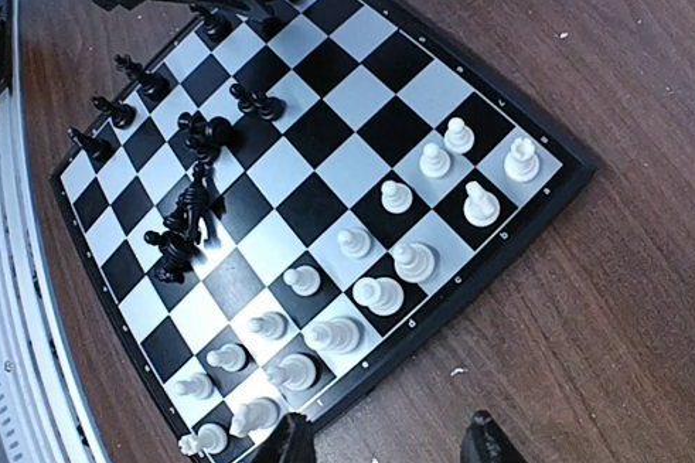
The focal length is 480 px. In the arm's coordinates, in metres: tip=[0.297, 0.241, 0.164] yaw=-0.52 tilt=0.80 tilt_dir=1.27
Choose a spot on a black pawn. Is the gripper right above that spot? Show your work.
Black pawn: at (121, 112)
Spot straight below the gripper: (451, 384)
Offset right in the image ≈ -0.222 m
Offset up in the image ≈ 0.177 m
Image right, in the arm's axes = (cos(yaw), sin(yaw)) = (cos(-0.52), sin(-0.52)) = (0.868, -0.497)
Image up, in the arm's axes = (-sin(yaw), cos(yaw)) = (0.497, 0.868)
Move = offset right · image right + offset up · image up = -0.222 · (0.868, -0.497) + 0.177 · (0.497, 0.868) = (-0.105, 0.264) m
Target = tip + move = (0.297, 0.241) + (-0.105, 0.264) = (0.192, 0.505) m
Length of the move = √((-0.105)² + 0.264²) = 0.284 m
Lined up (within 0.02 m)? 0.284 ≥ 0.02, so no
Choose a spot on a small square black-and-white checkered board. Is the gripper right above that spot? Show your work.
Small square black-and-white checkered board: at (372, 88)
Spot straight below the gripper: (451, 384)
Offset right in the image ≈ -0.034 m
Offset up in the image ≈ 0.165 m
Image right, in the arm's axes = (cos(yaw), sin(yaw)) = (cos(-0.52), sin(-0.52)) = (0.868, -0.497)
Image up, in the arm's axes = (-sin(yaw), cos(yaw)) = (0.497, 0.868)
Move = offset right · image right + offset up · image up = -0.034 · (0.868, -0.497) + 0.165 · (0.497, 0.868) = (0.052, 0.160) m
Target = tip + move = (0.297, 0.241) + (0.052, 0.160) = (0.349, 0.401) m
Length of the move = √(0.052² + 0.160²) = 0.168 m
Lined up (within 0.02 m)? 0.168 ≥ 0.02, so no
